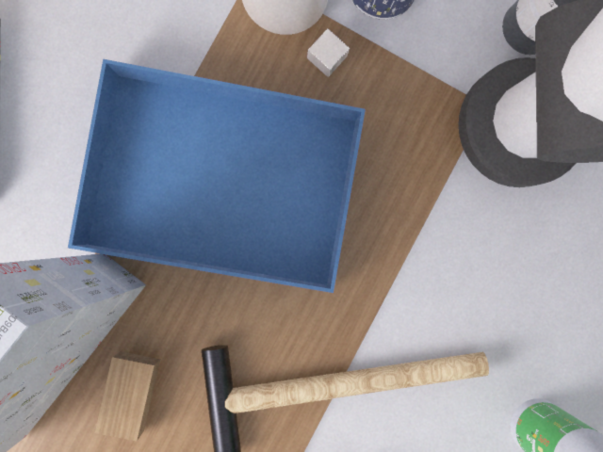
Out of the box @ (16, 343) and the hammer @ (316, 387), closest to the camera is the box.
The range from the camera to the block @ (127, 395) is 60.0 centimetres.
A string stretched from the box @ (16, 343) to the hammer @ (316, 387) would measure 33.0 centimetres.
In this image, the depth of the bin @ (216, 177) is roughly 63.4 centimetres.
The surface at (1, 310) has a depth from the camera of 34.4 centimetres.
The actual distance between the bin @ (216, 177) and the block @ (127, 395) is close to 23.1 centimetres.
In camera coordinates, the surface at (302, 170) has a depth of 63.6 centimetres.
